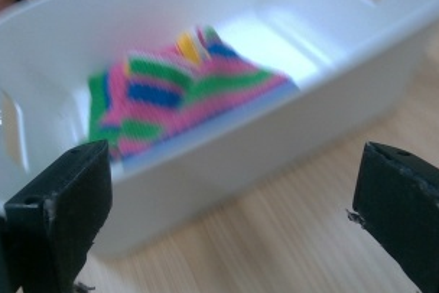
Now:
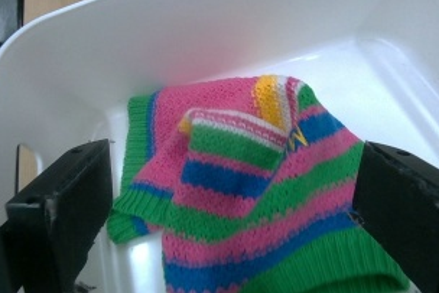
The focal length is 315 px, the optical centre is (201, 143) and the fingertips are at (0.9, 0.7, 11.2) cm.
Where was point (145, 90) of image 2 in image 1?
[99, 69]
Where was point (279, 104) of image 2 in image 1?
[194, 45]
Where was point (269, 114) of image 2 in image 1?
[187, 53]
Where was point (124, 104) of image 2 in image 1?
[86, 85]
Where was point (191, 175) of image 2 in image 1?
[133, 93]
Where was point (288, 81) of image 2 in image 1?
[197, 28]
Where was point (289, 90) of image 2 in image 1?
[199, 33]
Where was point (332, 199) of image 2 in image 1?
[240, 96]
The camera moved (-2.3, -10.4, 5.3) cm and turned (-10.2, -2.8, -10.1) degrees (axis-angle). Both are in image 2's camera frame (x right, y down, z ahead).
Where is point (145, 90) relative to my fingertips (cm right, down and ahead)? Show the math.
Match in image 1: (99, 69)
Lens distortion: small
With the camera's turn undone = (99, 69) rotated by (10.2, 2.8, 10.1) degrees = (130, -8)
Disparity in y = -8 - 90 = -98 px
Pixels from centre = -8 - 143 = -151 px
Depth = (focal length * move down - pixels from centre * move ahead) / disparity = (315 * (-10.4) - (-151) * 5.3) / (-98) = (-3276 - (-800.3)) / (-98) = -2475.7 / (-98) = 25.3 cm
Right of the camera = (x - centre x) * depth / focal length = (145 - 201) * 25.3 / 315 = -4.5 cm
Down from the camera = (y - centre y) * depth / focal length = (90 - 143) * 25.3 / 315 = -4.3 cm
From the fingertips = (right, down, depth) - fingertips = (-4.5, -4.3, 25.3) - (0.9, 0.7, 11.2) = (-5.4, -5.0, 14.1) cm
Between the fingers? no
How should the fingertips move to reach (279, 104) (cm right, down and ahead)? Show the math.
Match in image 1: (194, 45)
Lens distortion: small
With the camera's turn undone = (194, 45) rotated by (10.2, 2.8, 10.1) degrees = (233, -19)
Disparity in y = -19 - 104 = -123 px
Pixels from centre = -19 - 143 = -162 px
Depth = (focal length * move down - pixels from centre * move ahead) / disparity = (315 * (-10.4) - (-162) * 5.3) / (-123) = (-3276 - (-858.6)) / (-123) = -2417.4 / (-123) = 19.7 cm
Right of the camera = (x - centre x) * depth / focal length = (279 - 201) * 19.7 / 315 = 4.9 cm
Down from the camera = (y - centre y) * depth / focal length = (104 - 143) * 19.7 / 315 = -2.4 cm
From the fingertips = (right, down, depth) - fingertips = (4.9, -2.4, 19.7) - (0.9, 0.7, 11.2) = (4.0, -3.1, 8.5) cm
Between the fingers? no
